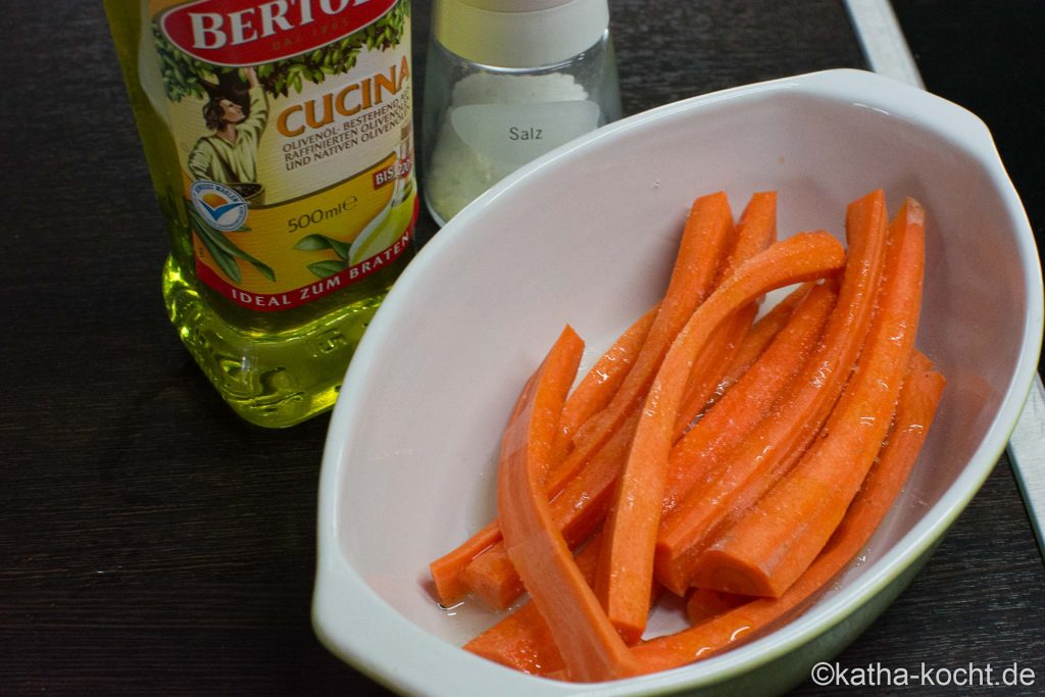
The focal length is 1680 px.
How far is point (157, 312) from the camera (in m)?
0.514
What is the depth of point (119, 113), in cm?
57.2
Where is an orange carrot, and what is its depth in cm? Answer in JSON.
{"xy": [663, 414], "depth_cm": 43.2}
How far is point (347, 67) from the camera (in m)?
0.418
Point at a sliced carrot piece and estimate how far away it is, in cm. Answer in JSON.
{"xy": [636, 383], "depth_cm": 45.4}
